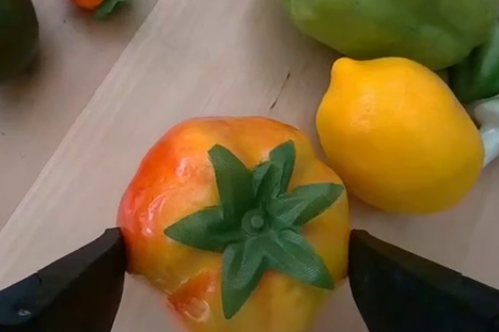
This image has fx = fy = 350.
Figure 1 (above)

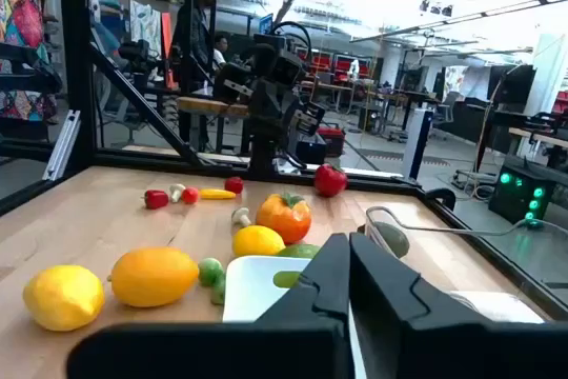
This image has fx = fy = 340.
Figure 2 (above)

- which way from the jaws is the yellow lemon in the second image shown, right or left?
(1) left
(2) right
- 1
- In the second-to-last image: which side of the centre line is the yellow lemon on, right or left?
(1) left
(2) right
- 2
